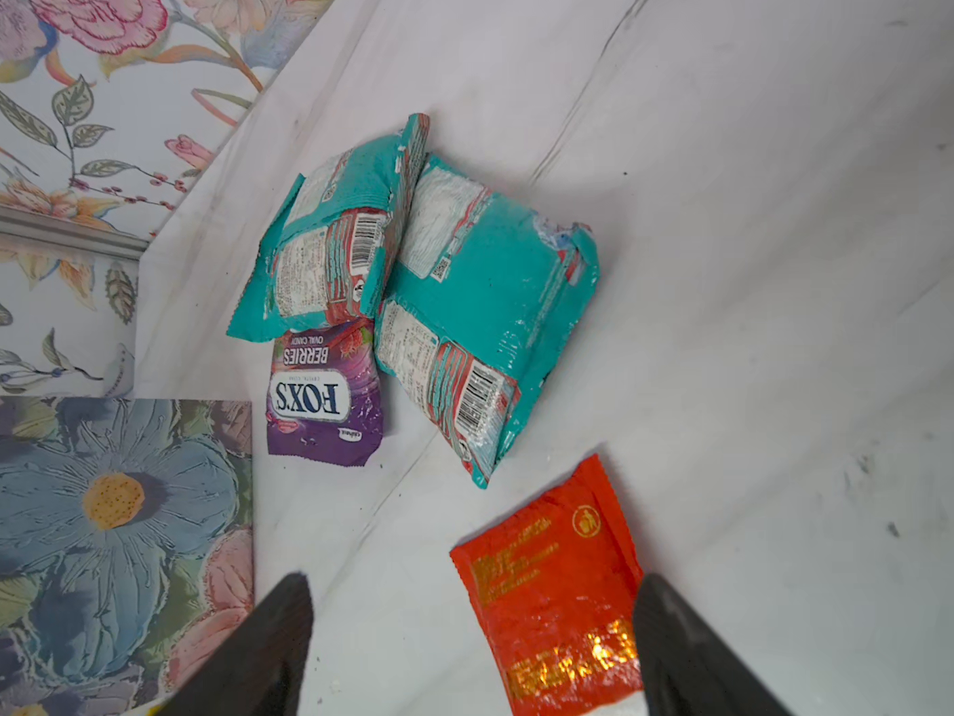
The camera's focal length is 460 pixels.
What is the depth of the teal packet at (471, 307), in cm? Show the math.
True size ≈ 11.0 cm
Edges: (423, 411), (519, 205)
Apparent size = √((519 - 423)² + (411 - 205)²) = 227 px
Distance = focal length · true size / apparent size = 460 · 11.0 / 227 = 22.3 cm
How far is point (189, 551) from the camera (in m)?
0.361
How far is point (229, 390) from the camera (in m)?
0.481
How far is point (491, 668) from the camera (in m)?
0.233
